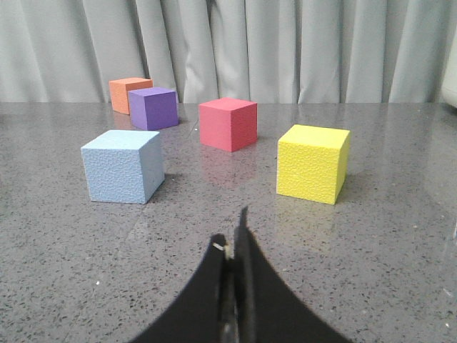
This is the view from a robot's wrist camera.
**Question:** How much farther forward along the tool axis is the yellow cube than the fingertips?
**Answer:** The yellow cube: 9 in.

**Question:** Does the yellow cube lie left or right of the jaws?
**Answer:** Easy: right.

